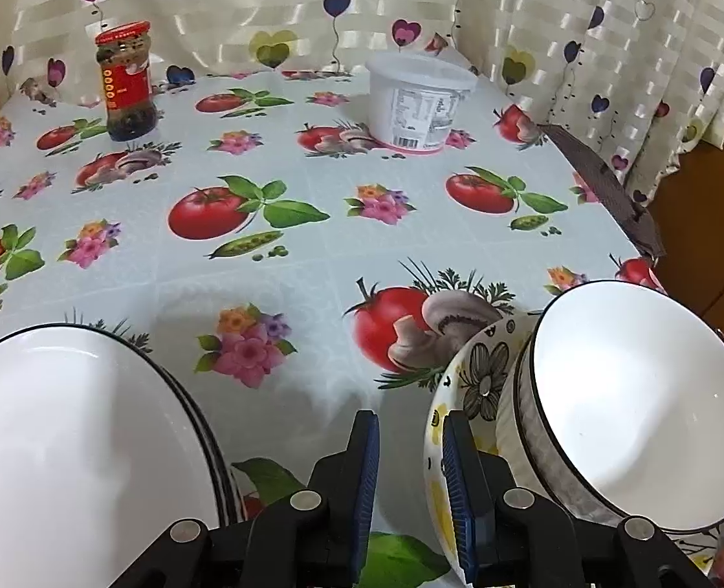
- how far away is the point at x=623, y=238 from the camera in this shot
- About 13.2 inches from the camera.
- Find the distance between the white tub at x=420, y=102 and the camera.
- Around 13.8 inches.
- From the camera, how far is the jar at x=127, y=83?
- Approximately 13.2 inches.
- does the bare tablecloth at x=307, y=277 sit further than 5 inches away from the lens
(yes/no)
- yes
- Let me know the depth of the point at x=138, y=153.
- About 14.2 inches.
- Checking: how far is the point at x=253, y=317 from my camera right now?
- 9.3 inches from the camera.
